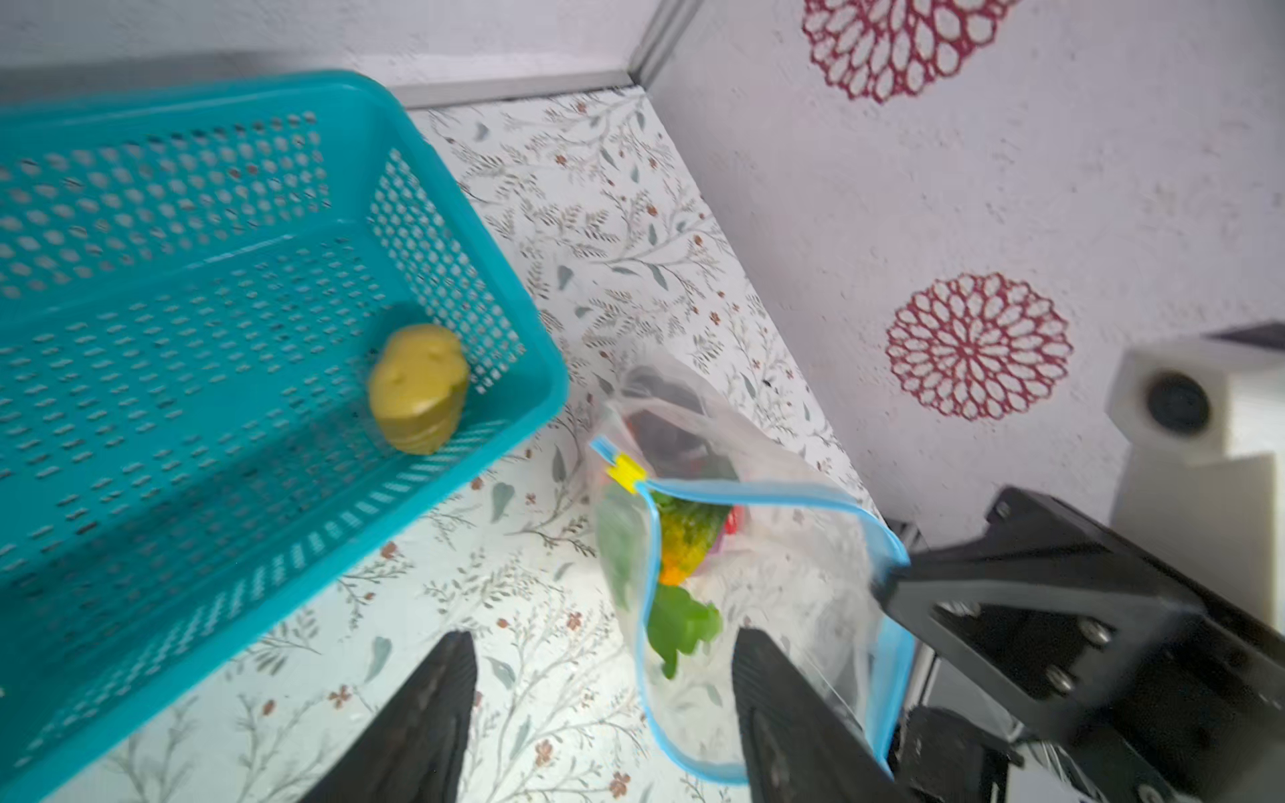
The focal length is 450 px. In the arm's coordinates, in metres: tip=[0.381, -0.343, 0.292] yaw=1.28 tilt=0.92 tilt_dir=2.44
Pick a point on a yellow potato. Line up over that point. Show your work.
Yellow potato: pixel (417, 389)
Spot straight below the gripper: (417, 598)
Error right in the picture ≈ -0.025 m
Error up in the picture ≈ 0.132 m
Picture right, in the arm's axes = (cos(yaw), sin(yaw)) = (cos(1.28), sin(1.28)) = (0.287, 0.958)
Picture up, in the arm's axes = (-sin(yaw), cos(yaw)) = (-0.958, 0.287)
Move = error right * picture right + error up * picture up = -0.025 * (0.287, 0.958) + 0.132 * (-0.958, 0.287) = (-0.134, 0.014) m
Target = tip + move = (0.381, -0.343) + (-0.134, 0.014) = (0.247, -0.329) m
Length of the move = sqrt((-0.134)^2 + 0.014^2) = 0.135 m
Lined up before the move (within 0.02 m)? 0.135 >= 0.02, so no
